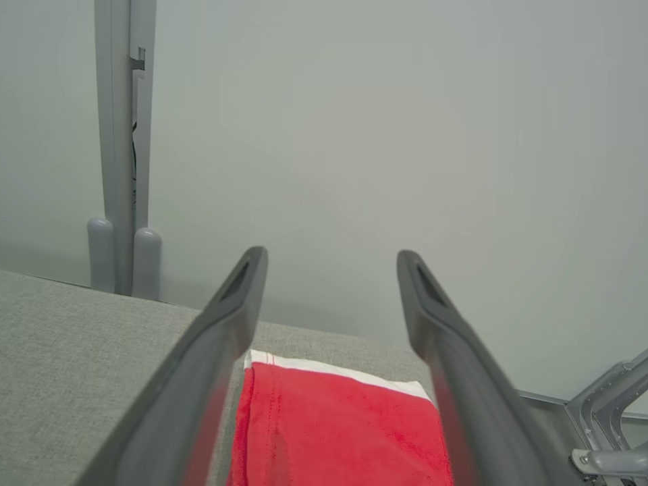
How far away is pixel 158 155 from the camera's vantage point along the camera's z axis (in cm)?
45.0

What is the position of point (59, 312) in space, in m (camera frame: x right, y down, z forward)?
(-0.202, 0.053, 0.250)

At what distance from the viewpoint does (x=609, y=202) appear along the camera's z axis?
1.543 feet

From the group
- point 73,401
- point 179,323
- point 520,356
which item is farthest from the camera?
point 520,356

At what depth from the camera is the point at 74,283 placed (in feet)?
1.86

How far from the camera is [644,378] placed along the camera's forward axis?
65.2cm

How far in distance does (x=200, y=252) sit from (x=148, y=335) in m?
0.30

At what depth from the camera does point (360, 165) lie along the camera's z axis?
453mm

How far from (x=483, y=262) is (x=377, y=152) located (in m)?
0.27

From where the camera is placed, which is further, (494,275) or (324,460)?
(494,275)

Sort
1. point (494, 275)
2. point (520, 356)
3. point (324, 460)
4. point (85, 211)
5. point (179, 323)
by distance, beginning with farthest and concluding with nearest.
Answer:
point (520, 356) → point (494, 275) → point (85, 211) → point (179, 323) → point (324, 460)

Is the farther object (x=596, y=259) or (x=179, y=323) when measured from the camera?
(x=596, y=259)

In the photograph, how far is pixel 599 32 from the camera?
351mm

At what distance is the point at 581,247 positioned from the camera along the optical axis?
1.698ft

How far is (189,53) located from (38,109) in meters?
0.22

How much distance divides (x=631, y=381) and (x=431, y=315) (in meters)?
0.91

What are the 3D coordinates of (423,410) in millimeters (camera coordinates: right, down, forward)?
(76, 127, 246)

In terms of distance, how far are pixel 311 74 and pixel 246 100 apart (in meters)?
0.09

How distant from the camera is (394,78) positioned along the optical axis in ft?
1.28

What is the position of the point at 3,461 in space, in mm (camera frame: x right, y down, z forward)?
(-166, 113, 163)

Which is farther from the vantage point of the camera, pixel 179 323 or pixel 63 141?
pixel 63 141

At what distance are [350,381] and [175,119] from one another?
1.254 ft

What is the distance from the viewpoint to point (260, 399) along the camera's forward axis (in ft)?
0.63
